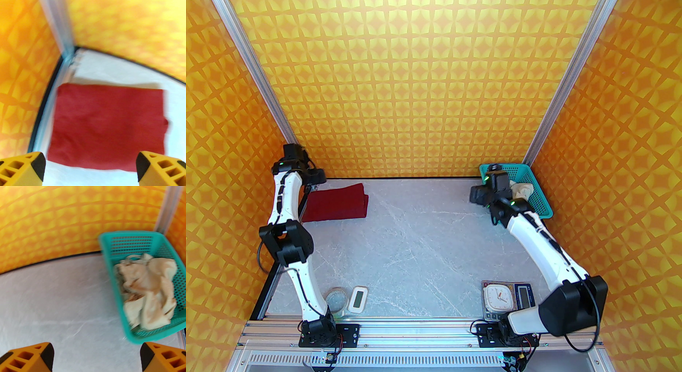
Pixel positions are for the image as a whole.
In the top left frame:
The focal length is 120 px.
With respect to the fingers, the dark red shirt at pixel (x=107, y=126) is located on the right.
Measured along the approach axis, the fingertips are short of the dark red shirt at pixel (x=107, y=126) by 0.15 meters.
